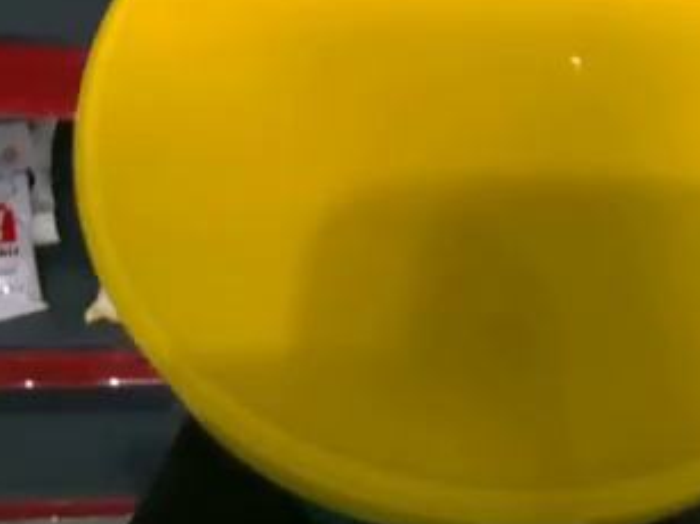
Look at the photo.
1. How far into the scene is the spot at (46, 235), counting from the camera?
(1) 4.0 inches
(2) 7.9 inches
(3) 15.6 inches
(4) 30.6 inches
4
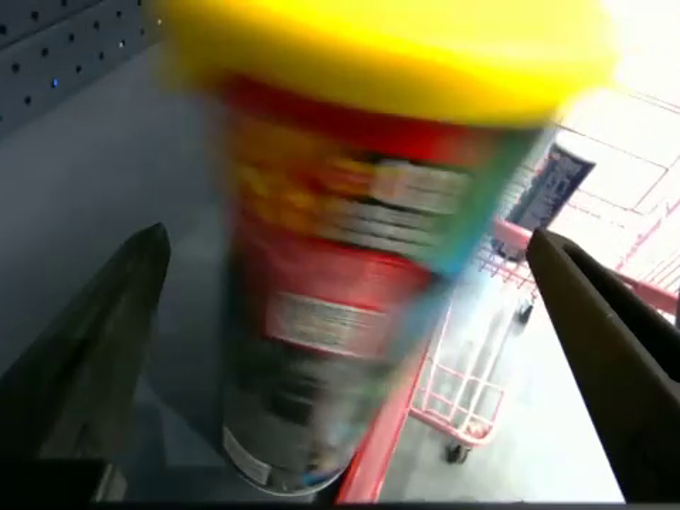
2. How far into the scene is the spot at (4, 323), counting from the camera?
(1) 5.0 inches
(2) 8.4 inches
2
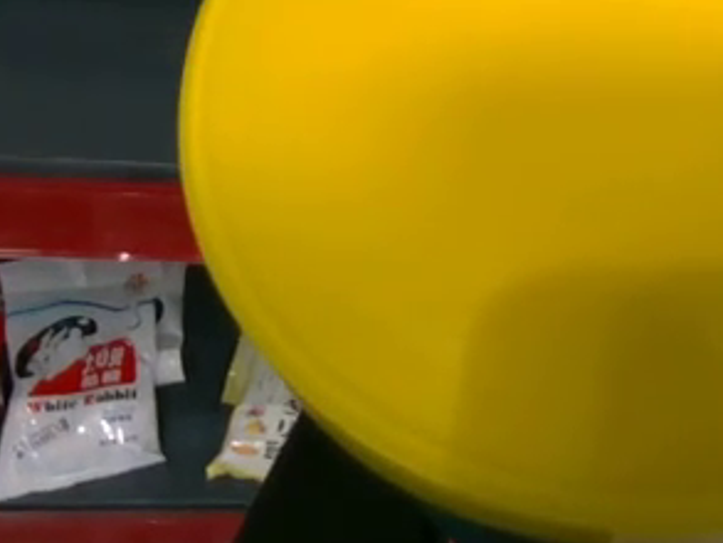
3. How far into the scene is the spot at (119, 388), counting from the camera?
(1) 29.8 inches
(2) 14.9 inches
1
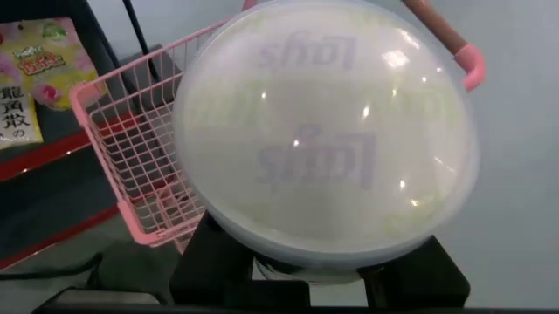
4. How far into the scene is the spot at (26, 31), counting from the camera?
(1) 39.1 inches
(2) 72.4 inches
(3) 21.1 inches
3
